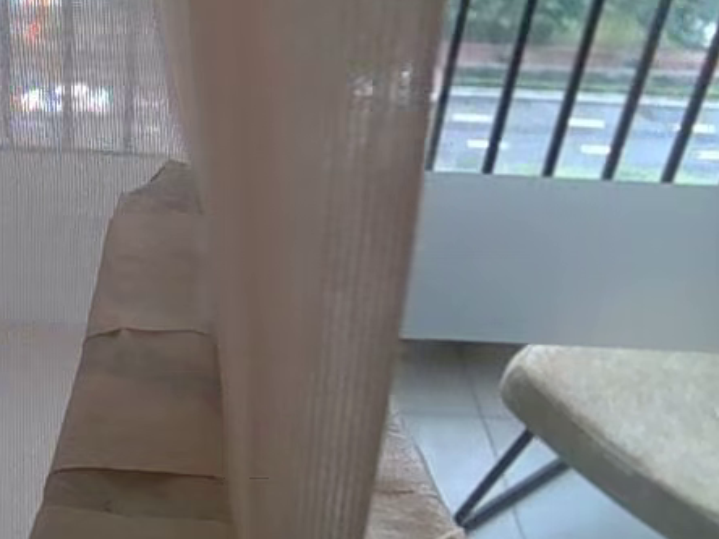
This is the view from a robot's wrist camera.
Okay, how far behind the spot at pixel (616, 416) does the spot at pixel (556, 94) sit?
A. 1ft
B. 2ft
B

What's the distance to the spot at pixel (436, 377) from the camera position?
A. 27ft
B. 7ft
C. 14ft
B

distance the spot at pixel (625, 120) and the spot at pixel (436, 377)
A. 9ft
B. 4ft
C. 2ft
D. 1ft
C

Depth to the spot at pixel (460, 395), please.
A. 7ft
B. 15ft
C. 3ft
A

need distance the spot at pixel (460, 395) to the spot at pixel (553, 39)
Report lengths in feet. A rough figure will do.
2ft.

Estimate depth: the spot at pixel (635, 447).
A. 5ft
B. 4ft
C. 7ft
A

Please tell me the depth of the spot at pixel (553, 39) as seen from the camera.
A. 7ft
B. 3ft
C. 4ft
A

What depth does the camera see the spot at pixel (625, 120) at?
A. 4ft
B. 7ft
B

